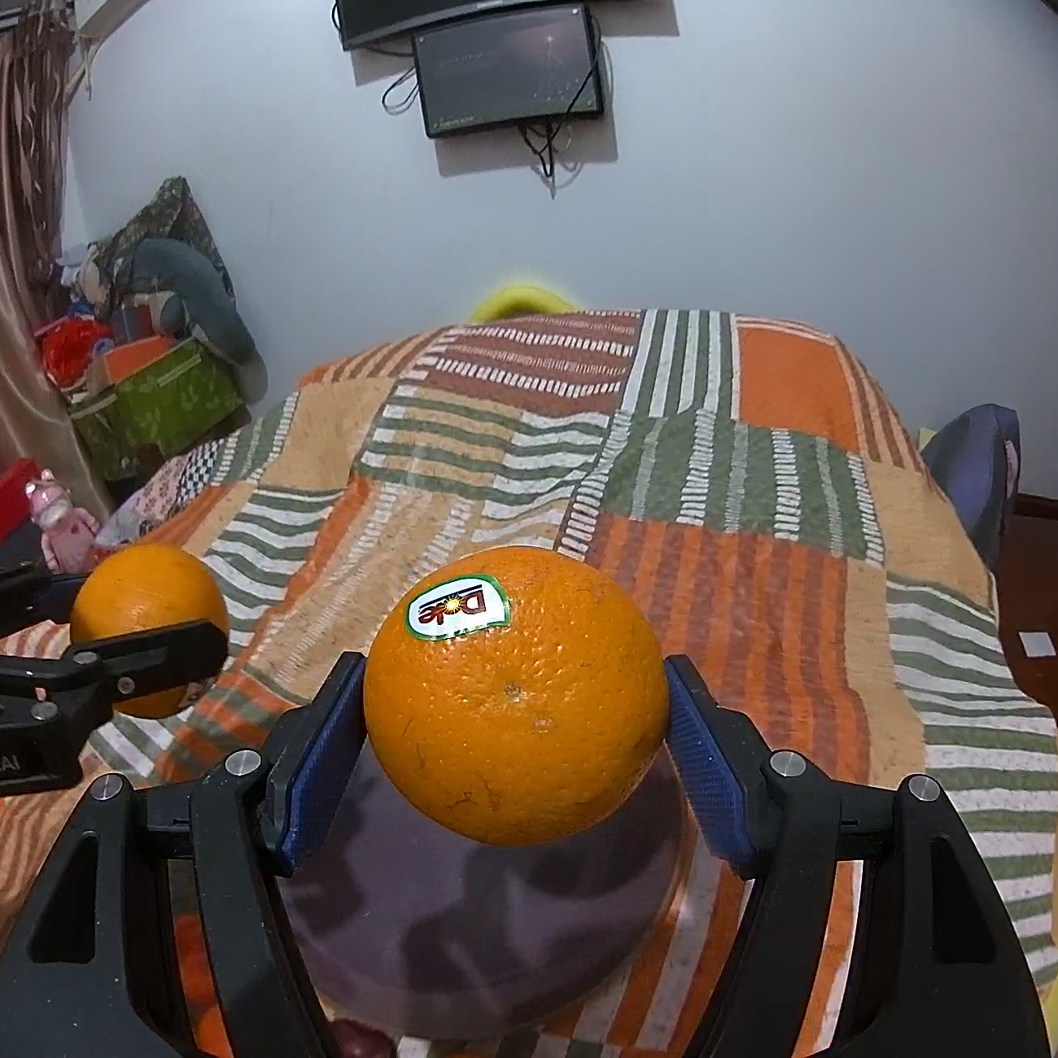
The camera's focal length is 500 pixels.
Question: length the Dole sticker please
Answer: Roughly 0.021 metres.

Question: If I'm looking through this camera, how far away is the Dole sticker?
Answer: Roughly 0.096 metres.

